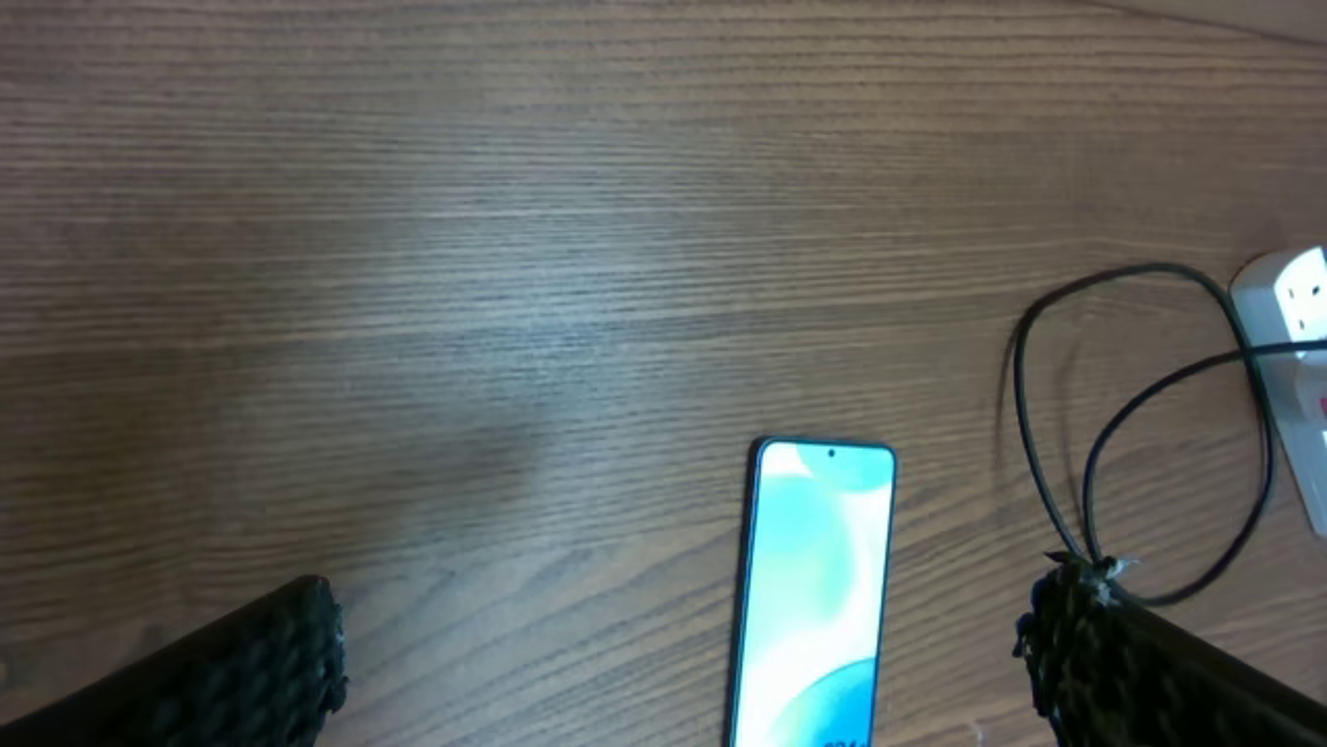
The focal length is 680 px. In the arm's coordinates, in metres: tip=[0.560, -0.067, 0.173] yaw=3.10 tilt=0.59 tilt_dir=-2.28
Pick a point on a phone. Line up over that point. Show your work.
Phone: at (809, 629)
Where the gripper would land: (484, 460)
Gap right in the image ≈ 0.143 m
Gap up in the image ≈ -0.081 m
Image right, in the arm's axes = (cos(yaw), sin(yaw)) = (cos(3.10), sin(3.10)) = (-0.999, 0.042)
Image up, in the arm's axes = (-sin(yaw), cos(yaw)) = (-0.042, -0.999)
Move = gap right · image right + gap up · image up = 0.143 · (-0.999, 0.042) + (-0.081) · (-0.042, -0.999) = (-0.139, 0.087) m
Goal = tip + move = (0.560, -0.067) + (-0.139, 0.087) = (0.421, 0.020) m
Distance to move = √((-0.139)² + 0.087²) = 0.164 m
Already lined up (within 0.02 m)? 0.164 ≥ 0.02, so no
